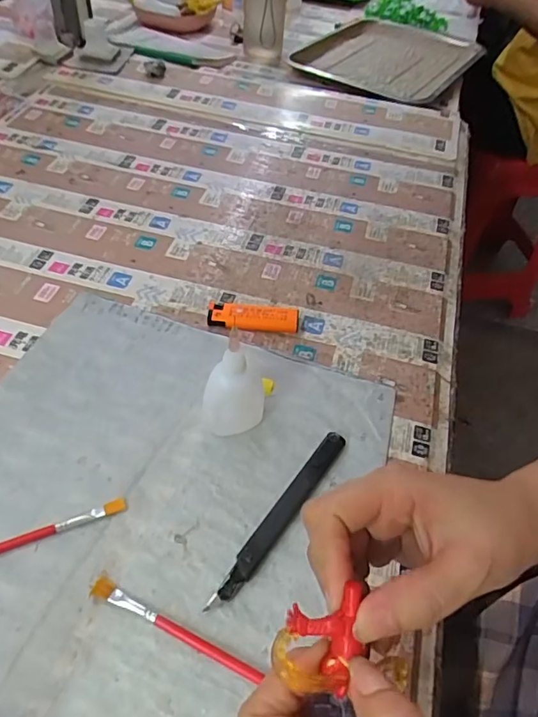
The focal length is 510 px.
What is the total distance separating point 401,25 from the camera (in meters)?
0.96

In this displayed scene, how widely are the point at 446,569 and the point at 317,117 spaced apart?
64.8cm

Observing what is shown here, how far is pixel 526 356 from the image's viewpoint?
1.39 m

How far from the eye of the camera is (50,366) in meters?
0.42

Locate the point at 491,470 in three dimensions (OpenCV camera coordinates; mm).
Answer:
(504, 254, 1152)

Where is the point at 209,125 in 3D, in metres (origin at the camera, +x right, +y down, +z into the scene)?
(-0.077, -0.305, 0.667)

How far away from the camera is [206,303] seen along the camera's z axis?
0.47m

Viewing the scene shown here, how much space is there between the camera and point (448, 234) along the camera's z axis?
0.56 metres

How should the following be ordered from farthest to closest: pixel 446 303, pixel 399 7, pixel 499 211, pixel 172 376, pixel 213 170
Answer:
pixel 499 211 → pixel 399 7 → pixel 213 170 → pixel 446 303 → pixel 172 376

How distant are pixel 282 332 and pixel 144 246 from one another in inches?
7.13

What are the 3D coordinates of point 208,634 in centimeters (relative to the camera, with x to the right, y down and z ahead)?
(-3.5, 16.0, 29.6)

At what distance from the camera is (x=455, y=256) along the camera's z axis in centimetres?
53.9

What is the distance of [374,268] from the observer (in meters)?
0.51

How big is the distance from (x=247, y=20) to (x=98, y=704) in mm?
943

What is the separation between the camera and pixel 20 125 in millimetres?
649

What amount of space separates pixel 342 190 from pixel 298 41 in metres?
0.50

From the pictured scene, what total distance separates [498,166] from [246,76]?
669 mm

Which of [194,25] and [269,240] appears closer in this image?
[269,240]

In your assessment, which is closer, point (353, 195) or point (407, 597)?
point (407, 597)

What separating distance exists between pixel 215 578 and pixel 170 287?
27.2cm

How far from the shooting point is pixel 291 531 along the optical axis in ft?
1.10

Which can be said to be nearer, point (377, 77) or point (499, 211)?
point (377, 77)

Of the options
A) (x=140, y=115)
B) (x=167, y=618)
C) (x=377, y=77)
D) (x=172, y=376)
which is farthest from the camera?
(x=377, y=77)
